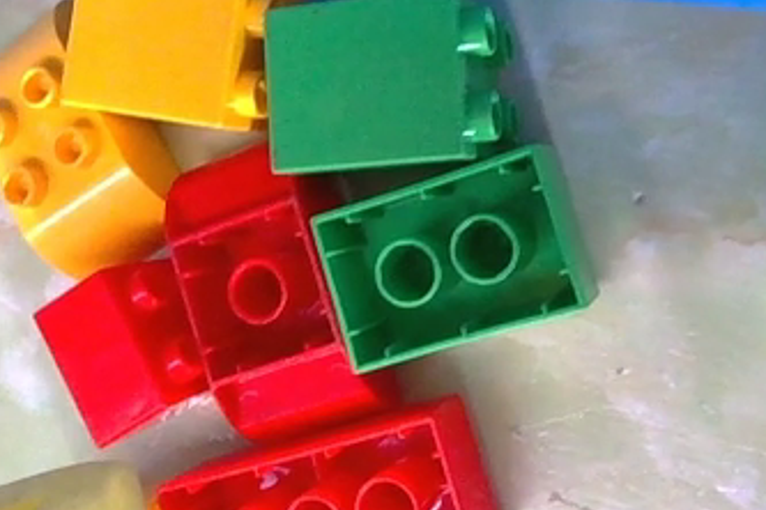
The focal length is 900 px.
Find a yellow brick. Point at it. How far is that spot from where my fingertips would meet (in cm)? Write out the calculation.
Where the fingertips would meet: at (483, 496), depth: about 9.3 cm
Yellow brick: at (166, 47), depth: about 17.8 cm
Forward = object depth - fingertip depth = 17.8 - 9.3 = 8.5 cm
Right of the fingertips: about -6.2 cm
Down from the fingertips: about -5.6 cm
Straight-line distance = sqrt(forward^2 + right^2 + down^2) = sqrt(8.5^2 + (-6.2)^2 + (-5.6)^2) = 11.9 cm
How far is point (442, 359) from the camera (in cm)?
19.3
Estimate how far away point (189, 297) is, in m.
0.184
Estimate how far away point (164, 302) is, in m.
0.184
